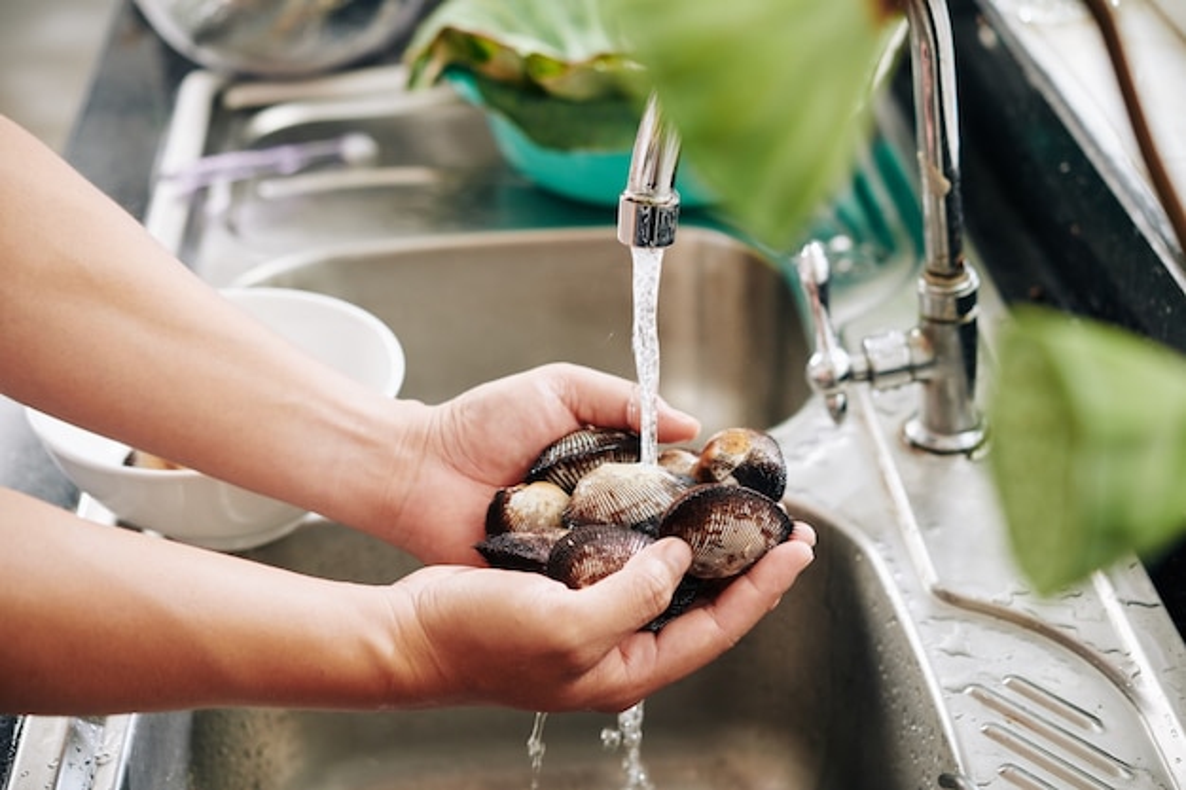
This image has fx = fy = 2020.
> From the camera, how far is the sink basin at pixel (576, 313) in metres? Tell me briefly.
Roughly 1.158 m from the viewpoint.
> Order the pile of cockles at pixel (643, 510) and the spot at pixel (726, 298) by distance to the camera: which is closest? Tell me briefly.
The pile of cockles at pixel (643, 510), it seems.
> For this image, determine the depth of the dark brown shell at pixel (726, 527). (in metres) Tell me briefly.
Depth: 0.812 m.
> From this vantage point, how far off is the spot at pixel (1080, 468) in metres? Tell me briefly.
It's roughly 0.483 m from the lens.
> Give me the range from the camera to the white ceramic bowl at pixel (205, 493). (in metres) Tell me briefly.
0.900 m from the camera.
